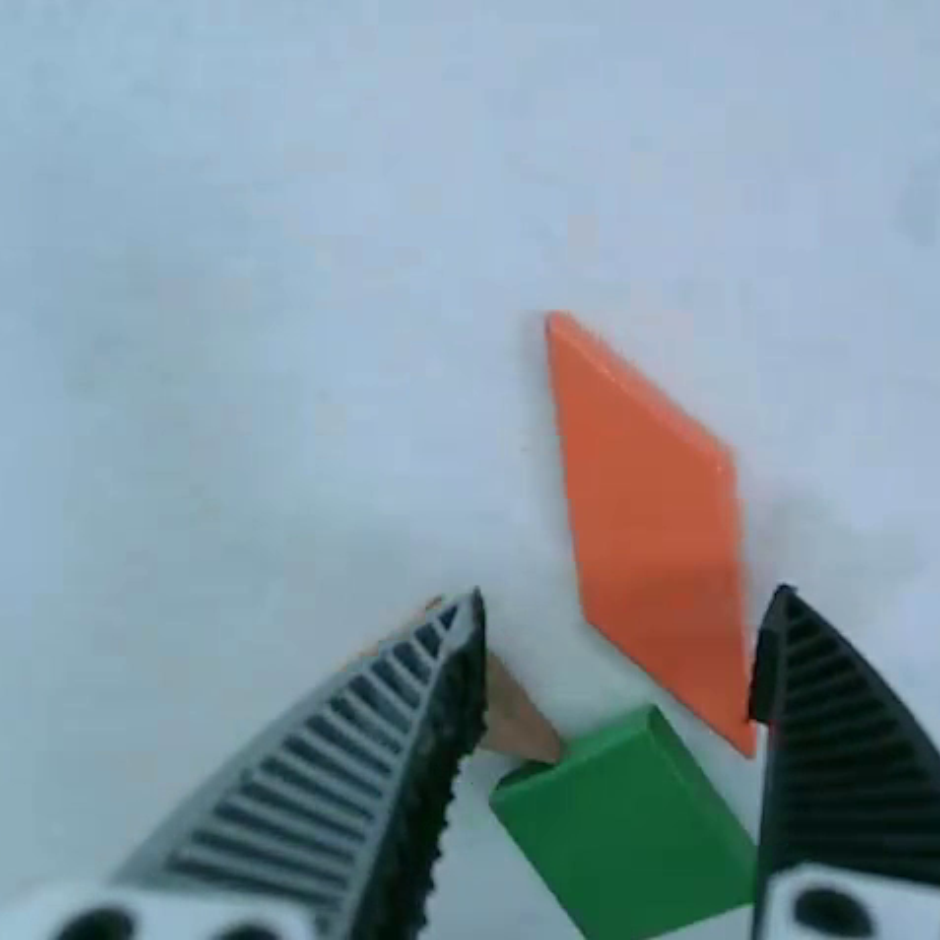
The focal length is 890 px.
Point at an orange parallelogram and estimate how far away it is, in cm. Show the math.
Position in the image: (651, 477)
Opposite edges: (575, 544), (739, 522)
Apparent size = sqrt((739 - 575)^2 + (544 - 522)^2) = 165 px
Actual size: about 2.5 cm
Distance from the camera = focal length * actual size / apparent size = 890 * 2.5 / 165 = 13.5 cm
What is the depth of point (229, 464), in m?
0.16
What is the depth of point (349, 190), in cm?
14.3
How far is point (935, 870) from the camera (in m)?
0.08
